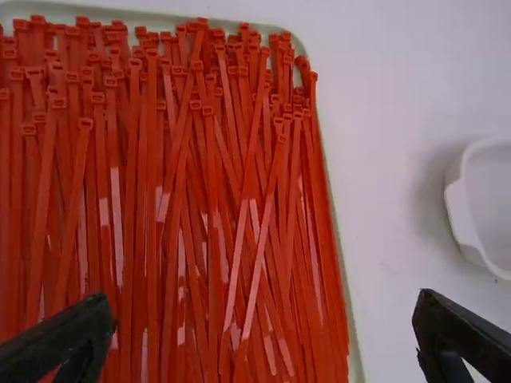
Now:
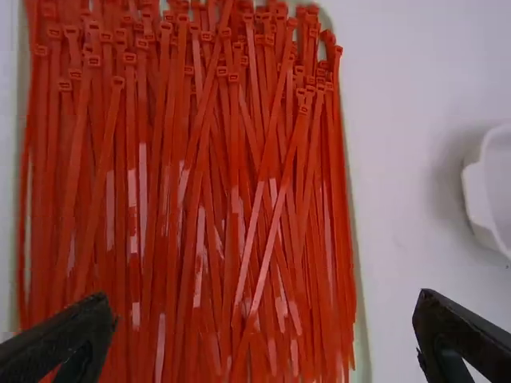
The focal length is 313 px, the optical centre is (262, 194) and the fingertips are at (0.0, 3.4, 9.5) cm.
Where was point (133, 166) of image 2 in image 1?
[106, 207]
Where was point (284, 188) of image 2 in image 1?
[267, 221]
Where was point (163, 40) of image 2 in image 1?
[132, 76]
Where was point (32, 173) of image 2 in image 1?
out of view
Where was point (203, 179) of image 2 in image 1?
[181, 214]
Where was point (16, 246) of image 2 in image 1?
out of view
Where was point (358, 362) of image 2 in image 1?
out of view
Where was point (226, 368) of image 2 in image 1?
out of view
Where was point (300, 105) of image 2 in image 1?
[278, 134]
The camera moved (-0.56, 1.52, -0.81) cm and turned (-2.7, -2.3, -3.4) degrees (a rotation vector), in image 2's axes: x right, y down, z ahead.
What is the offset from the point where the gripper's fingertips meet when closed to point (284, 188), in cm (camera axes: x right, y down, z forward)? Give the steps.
Same point in image 1: (267, 221)
Lens distortion: small
Without the rotation = (267, 221) rotated by (2.7, 2.3, 3.4) degrees = (278, 207)
Shift in y = 207 − 188 = 19 px
Pixels from centre = 207 − 194 = 13 px
Depth = (focal length × move down − pixels from centre × move ahead) ÷ shift = (313 × 1.52 − 13 × (-0.81)) ÷ 19 = (475.76 − (-10.53)) ÷ 19 = 486.29 ÷ 19 = 25.6 cm
Right of the camera = (x − centre x) × depth ÷ focal length = (284 − 262) × 25.6 ÷ 313 = 1.8 cm
Down from the camera = (y − centre y) × depth ÷ focal length = (188 − 194) × 25.6 ÷ 313 = -0.5 cm
Offset = (right, down, depth) − fingertips = (1.8, -0.5, 25.6) − (0.0, 3.4, 9.5) = (1.8, -3.9, 16.1) cm
Is that point where the fingertips would close? no
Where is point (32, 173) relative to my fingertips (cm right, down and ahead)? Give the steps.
Same point in image 1: out of view, so can't triangulate
Depth by eye ≈ 21.6 cm
Right of the camera ≈ -16.1 cm
Down from the camera ≈ -1.5 cm
Offset = (right, down, depth) − fingertips = (-16.1, -1.5, 21.6) − (0.0, 3.4, 9.5) = (-16.1, -4.9, 12.1) cm
Is that point where the fingertips would close? no
